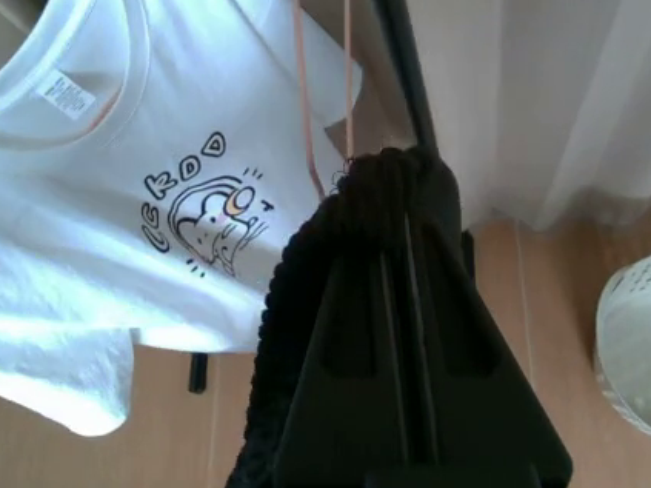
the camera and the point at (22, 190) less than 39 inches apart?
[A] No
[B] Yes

B

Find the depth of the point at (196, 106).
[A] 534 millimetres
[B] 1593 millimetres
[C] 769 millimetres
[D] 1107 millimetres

A

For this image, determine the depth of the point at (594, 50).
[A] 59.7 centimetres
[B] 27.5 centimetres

A

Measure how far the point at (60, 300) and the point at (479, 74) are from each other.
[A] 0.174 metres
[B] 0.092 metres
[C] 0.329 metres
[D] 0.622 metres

D

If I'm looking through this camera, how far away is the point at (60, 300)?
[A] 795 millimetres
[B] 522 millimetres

B

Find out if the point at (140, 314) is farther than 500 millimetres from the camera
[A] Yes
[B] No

A

